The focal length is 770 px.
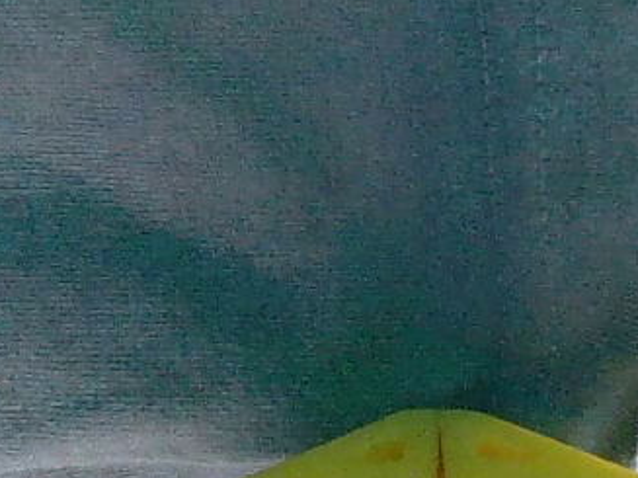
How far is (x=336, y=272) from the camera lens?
99 millimetres

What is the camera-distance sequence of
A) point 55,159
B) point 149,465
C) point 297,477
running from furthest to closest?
point 149,465, point 55,159, point 297,477

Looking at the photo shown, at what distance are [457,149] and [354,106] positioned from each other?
0.013 meters

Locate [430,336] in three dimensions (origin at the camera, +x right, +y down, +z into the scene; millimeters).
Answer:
(15, 13, 101)

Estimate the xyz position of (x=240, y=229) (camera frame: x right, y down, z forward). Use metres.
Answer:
(-0.009, -0.001, 0.098)

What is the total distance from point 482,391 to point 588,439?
16 mm

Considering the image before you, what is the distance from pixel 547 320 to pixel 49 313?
6.3cm

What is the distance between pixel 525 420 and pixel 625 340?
0.057ft

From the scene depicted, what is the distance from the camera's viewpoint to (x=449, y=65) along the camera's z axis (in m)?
0.085

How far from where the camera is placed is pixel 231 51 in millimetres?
89

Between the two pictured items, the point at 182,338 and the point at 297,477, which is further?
the point at 182,338

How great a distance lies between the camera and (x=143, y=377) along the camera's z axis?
103 mm

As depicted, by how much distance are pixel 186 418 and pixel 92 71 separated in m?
0.045

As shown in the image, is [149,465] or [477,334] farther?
[149,465]

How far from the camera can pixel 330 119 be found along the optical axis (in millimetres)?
91

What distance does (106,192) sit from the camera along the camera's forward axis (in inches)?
3.90

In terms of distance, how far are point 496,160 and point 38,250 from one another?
58mm

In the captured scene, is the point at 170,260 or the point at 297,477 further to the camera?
the point at 170,260

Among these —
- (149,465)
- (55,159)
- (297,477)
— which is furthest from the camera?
(149,465)

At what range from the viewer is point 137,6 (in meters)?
0.088

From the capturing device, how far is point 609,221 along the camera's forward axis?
90 millimetres

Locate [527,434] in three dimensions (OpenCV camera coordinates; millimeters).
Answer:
(22, 21, 82)

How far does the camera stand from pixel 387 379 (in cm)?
10.3
